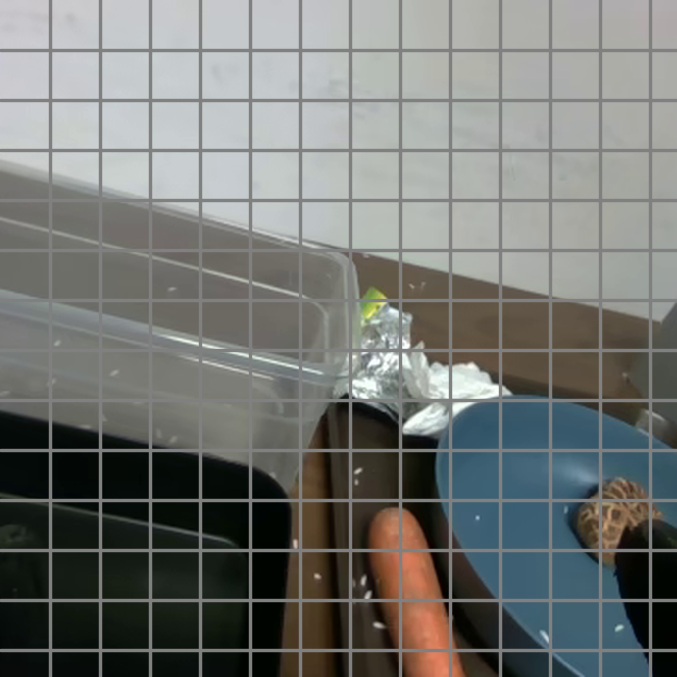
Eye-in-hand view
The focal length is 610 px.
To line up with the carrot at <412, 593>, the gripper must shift right.
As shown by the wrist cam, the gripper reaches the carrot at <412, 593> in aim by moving down.
